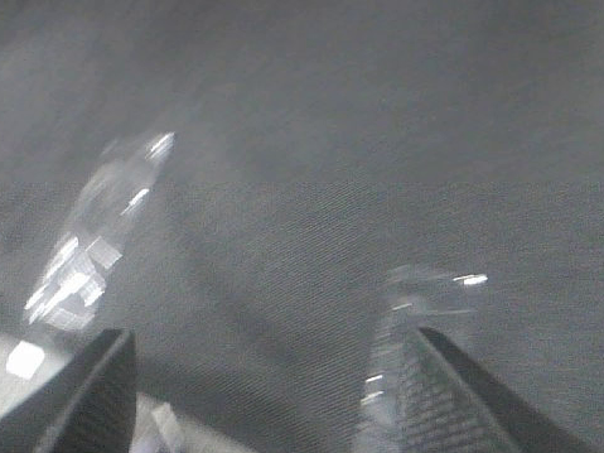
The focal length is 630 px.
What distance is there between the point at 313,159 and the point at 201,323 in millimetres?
121

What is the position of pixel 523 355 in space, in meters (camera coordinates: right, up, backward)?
(0.111, -0.065, -0.329)

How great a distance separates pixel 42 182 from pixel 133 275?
0.328 feet

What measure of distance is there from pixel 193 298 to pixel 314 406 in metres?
0.093

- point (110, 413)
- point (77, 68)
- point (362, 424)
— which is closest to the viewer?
point (110, 413)

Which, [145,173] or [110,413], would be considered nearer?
[110,413]

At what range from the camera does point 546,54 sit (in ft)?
1.315

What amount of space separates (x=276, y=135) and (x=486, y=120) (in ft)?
0.420

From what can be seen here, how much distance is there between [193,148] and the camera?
409 mm

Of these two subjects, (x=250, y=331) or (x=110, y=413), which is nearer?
(x=110, y=413)

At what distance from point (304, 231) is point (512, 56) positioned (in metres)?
0.173

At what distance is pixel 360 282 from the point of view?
1.167 ft

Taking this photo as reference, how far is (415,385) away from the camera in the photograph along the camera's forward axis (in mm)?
111

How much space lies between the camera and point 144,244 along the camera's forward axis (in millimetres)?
385

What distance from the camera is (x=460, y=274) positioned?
0.350m

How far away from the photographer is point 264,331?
0.351 meters

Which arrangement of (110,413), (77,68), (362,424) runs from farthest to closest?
(77,68) → (362,424) → (110,413)

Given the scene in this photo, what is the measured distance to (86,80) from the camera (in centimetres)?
44.5

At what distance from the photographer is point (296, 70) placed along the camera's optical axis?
1.388 ft

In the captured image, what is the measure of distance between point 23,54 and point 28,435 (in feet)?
1.475

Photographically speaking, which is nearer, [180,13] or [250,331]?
[250,331]

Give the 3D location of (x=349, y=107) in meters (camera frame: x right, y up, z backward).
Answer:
(0.031, 0.076, -0.404)

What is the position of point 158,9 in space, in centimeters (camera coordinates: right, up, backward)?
(-10.8, 16.2, -46.5)
